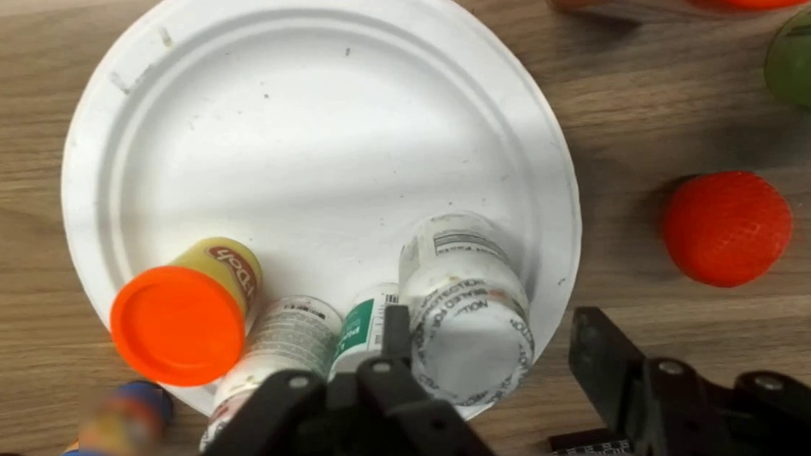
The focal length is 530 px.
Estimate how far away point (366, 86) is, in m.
0.216
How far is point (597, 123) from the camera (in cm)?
21.9
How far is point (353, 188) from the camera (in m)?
0.234
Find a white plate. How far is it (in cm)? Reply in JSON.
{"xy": [321, 131], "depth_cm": 22.5}
